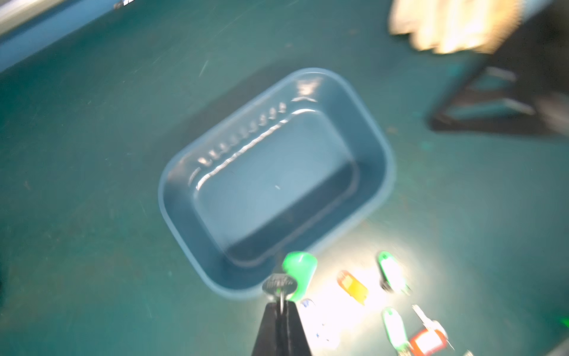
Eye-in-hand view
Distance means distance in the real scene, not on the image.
point [388, 55] ↔ point [177, 20] distance: 12.4 in
real distance point [316, 294] to point [414, 344]: 6.1 in
distance point [99, 72] to point [148, 217]: 8.2 in
point [99, 72] camera distance: 11.2 in
lens-to-point [177, 302] distance: 10.7 in
point [177, 20] observed depth: 11.4 in
